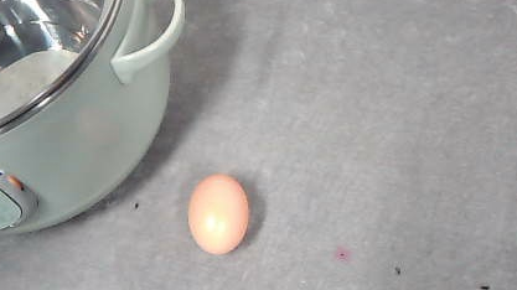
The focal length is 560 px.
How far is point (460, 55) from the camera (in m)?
0.43
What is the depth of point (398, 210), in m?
0.39
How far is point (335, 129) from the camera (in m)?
0.42
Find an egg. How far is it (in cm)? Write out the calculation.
Position in the image: (218, 215)
Edge pixels: (218, 174), (218, 254)
Apparent size = 254 − 174 = 80 px
True size ≈ 5.7 cm
Distance from the camera = focal length × true size / apparent size = 560 × 5.7 / 80 = 39.9 cm
